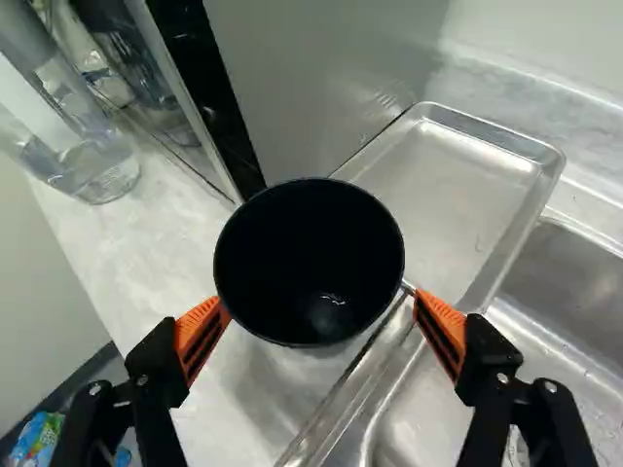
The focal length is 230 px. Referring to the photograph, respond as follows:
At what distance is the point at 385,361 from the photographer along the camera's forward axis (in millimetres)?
234

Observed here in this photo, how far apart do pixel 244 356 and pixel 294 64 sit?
27.0 cm

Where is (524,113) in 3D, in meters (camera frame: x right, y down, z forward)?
(0.315, -0.203, 0.354)

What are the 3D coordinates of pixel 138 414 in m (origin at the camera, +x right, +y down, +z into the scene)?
(-0.072, 0.068, 0.091)

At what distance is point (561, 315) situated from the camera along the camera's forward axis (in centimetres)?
37.5

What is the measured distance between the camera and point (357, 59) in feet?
0.759

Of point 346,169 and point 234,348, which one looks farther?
point 346,169

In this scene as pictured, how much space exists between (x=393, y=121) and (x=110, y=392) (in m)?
0.448

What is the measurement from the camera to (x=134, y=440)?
90.2 centimetres

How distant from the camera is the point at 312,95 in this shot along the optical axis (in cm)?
21.2

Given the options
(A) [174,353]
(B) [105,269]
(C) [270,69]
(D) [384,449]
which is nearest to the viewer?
(A) [174,353]

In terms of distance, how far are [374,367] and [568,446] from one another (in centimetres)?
16.6

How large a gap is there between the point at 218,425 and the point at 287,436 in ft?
0.217

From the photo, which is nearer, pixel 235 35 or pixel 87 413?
pixel 87 413

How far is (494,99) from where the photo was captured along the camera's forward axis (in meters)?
0.366

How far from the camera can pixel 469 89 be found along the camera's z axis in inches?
14.97

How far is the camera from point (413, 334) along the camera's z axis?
9.68 inches
